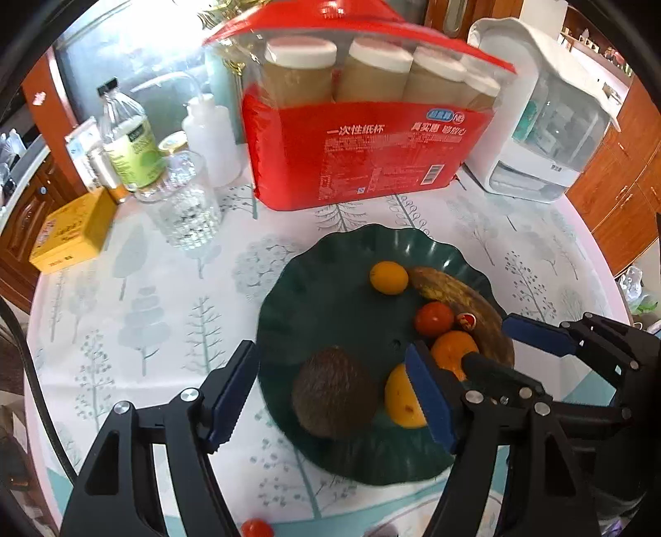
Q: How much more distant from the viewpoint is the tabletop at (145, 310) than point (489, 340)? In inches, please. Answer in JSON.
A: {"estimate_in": 1.4}
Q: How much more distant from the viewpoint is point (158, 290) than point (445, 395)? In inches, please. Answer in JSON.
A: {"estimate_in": 6.3}
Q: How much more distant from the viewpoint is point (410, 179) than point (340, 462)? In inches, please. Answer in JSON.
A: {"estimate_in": 5.3}
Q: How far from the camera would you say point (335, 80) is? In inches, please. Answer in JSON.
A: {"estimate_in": 6.3}
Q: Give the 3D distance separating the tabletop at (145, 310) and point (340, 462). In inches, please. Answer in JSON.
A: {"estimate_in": 9.6}
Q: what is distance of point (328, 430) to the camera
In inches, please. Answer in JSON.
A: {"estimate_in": 5.6}
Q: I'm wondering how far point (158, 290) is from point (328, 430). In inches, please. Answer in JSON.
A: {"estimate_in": 8.9}
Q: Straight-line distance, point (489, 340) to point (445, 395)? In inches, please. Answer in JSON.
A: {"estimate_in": 6.0}
